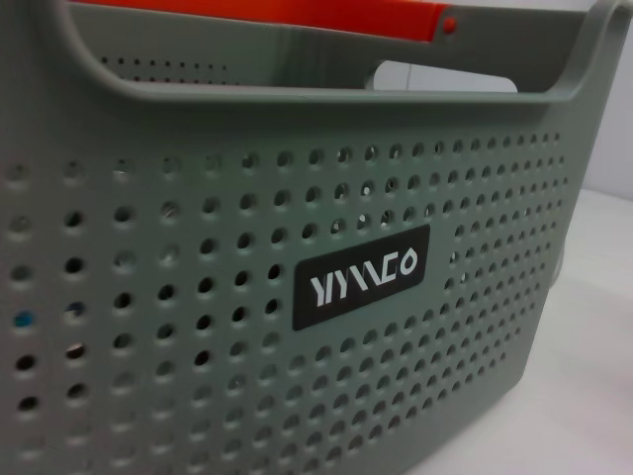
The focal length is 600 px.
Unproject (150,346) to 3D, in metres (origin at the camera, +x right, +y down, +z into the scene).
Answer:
(-0.038, 0.025, 0.144)

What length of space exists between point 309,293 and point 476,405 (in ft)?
0.476

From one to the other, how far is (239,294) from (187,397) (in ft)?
0.097

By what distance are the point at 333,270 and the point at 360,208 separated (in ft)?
0.064

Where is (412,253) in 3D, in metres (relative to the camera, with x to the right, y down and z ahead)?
(0.034, 0.004, 0.198)

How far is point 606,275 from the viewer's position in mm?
522

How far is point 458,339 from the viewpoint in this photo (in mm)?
240

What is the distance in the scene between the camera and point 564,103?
218 millimetres

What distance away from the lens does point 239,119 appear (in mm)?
135

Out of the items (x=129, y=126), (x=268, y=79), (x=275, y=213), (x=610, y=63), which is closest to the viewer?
(x=129, y=126)

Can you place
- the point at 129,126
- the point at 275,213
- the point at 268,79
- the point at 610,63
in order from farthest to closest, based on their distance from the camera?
the point at 268,79
the point at 610,63
the point at 275,213
the point at 129,126

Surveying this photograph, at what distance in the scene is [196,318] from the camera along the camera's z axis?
0.489 feet

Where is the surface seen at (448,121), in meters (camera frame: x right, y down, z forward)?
(0.042, -0.037, 0.185)

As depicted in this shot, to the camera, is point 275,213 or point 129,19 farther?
point 129,19

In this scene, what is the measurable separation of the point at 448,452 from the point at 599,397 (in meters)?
0.114

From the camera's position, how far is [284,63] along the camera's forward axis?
1.421ft

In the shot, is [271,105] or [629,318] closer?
[271,105]

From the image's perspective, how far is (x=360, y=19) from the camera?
1.342ft

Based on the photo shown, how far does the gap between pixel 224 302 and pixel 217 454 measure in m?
0.047

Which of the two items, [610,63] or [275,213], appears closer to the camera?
[275,213]

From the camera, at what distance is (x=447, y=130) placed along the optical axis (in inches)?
7.42

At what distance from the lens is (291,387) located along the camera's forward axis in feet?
0.587

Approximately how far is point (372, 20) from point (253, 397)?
0.306 meters
